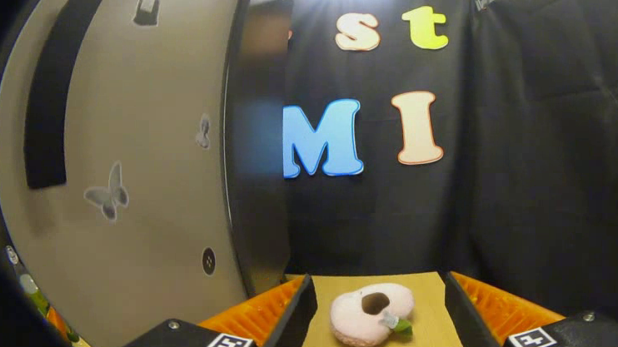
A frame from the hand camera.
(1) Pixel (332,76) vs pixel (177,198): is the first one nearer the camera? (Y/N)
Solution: N
